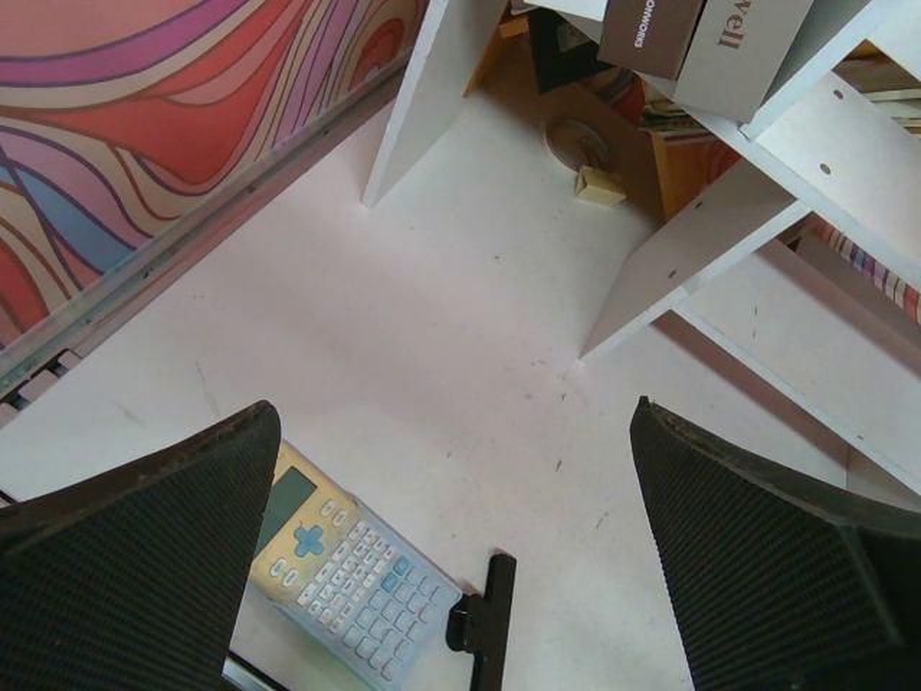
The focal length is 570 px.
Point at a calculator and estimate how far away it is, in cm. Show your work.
Pixel: (334, 567)
Endpoints: (295, 620), (380, 519)
Apparent size = sqrt((380 - 295)^2 + (620 - 519)^2) = 132 px
Real size ≈ 7.9 cm
Depth = focal length * real size / apparent size = 570 * 7.9 / 132 = 34.1 cm
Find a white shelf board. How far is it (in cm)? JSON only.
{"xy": [772, 310], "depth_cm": 46.1}
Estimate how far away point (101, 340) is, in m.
0.38
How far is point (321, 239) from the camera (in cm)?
47.9
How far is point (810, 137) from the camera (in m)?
0.34
